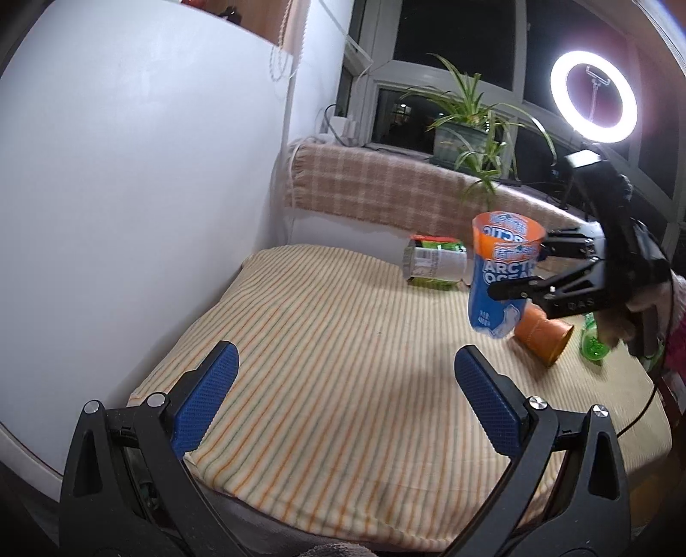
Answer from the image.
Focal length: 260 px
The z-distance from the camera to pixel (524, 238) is 20.4 centimeters.
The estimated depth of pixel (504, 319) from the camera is 22.6 centimeters.
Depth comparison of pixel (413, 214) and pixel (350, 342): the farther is pixel (413, 214).
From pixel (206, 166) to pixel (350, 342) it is 29.5 centimeters.
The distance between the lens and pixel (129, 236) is 20.9 centimeters.
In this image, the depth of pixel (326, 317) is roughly 32.8 centimeters.
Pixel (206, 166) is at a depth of 30.1 centimeters.
